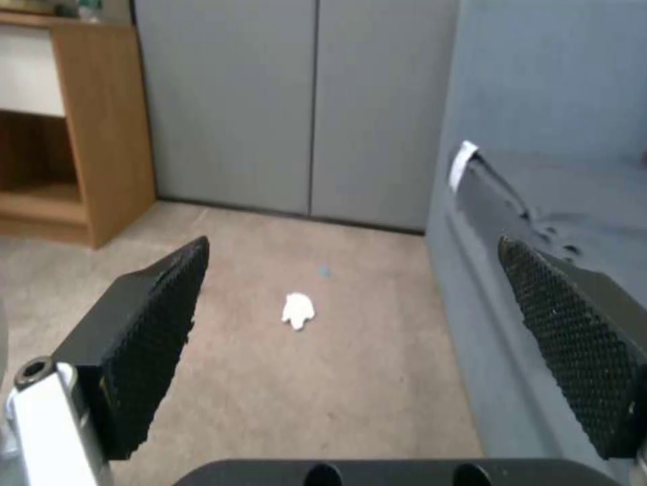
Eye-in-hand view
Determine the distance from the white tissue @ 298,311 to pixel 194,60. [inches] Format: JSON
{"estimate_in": 27.7}
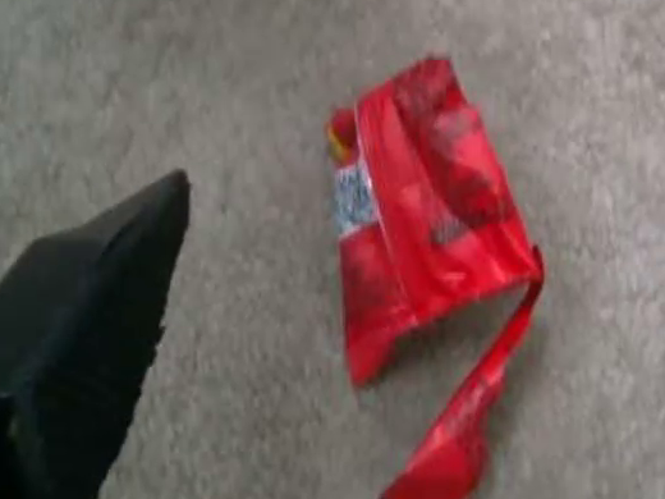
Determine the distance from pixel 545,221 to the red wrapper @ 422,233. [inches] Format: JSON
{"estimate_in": 1.9}
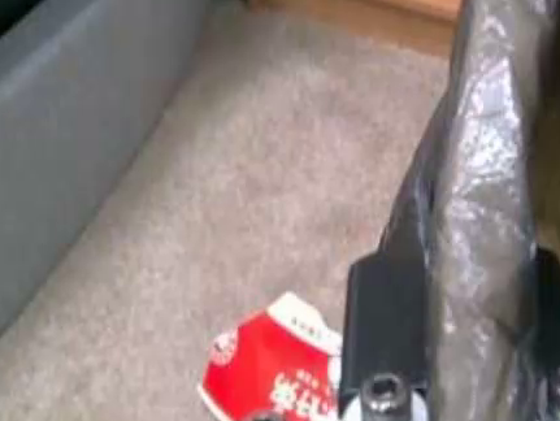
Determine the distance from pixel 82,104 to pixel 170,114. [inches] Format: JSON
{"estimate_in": 7.2}
